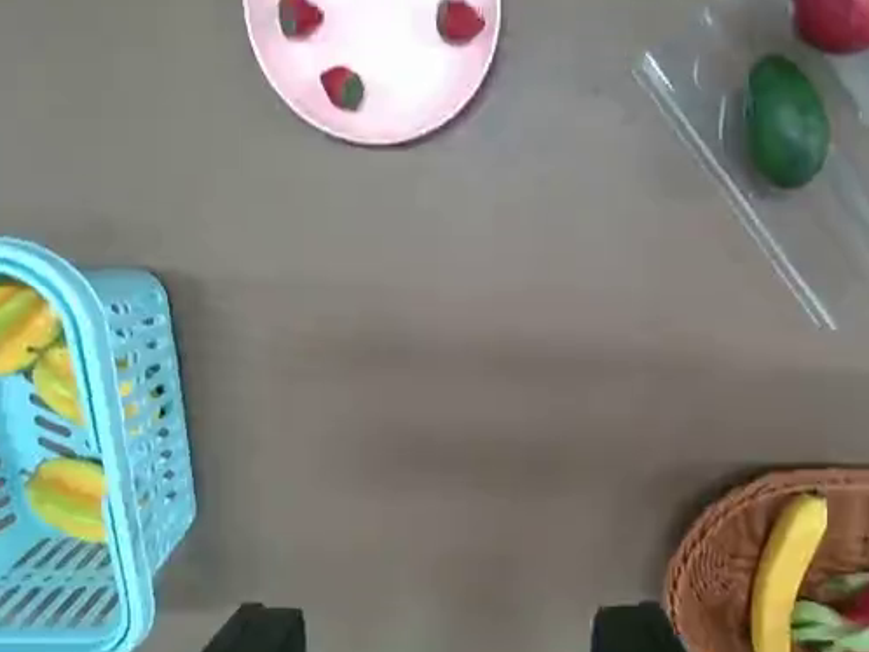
Question: What is the longest measurement of the green fruit at (784, 114), in cm? Tell me briefly.
Answer: About 9.0 cm.

Question: Can you tell whether the green fruit at (784, 114) is broader than 4 cm? (yes/no)
Answer: yes

Question: Tell me the distance from the camera to the red apple at (843, 14). I need it in cm. Tell me briefly.
Answer: It's roughly 39.7 cm from the lens.

Question: Give the depth of the green fruit at (784, 114) relative to the camera. I need it in cm. Tell me briefly.
Answer: About 48.2 cm from the camera.

